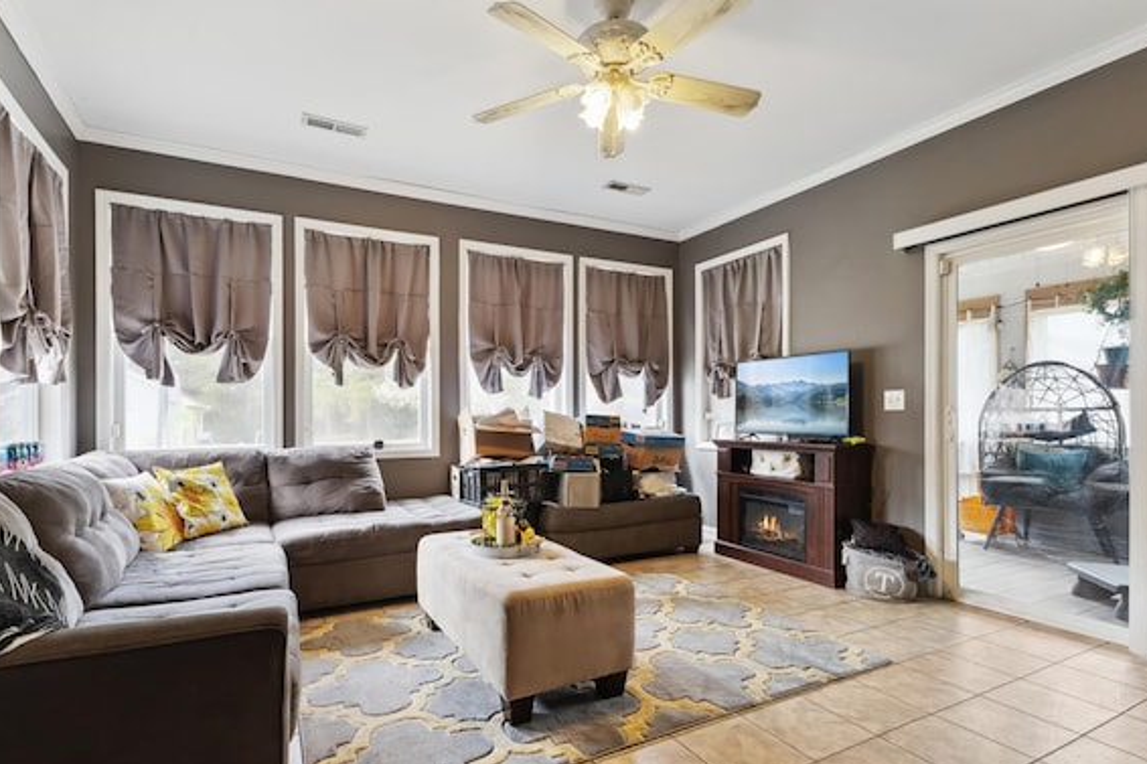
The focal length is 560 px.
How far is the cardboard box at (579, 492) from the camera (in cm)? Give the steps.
Opposite edges: (558, 490), (601, 490)
True span ~ 31.8 cm
Span in pixels = 601 - 558 = 43 px
Depth = focal length * true span / span in pixels = 560 * 31.8 / 43 = 414.1 cm
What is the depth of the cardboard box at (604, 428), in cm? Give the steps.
Opposite edges: (581, 429), (621, 429)
True span ~ 32.2 cm
Span in pixels = 621 - 581 = 40 px
Depth = focal length * true span / span in pixels = 560 * 32.2 / 40 = 450.8 cm
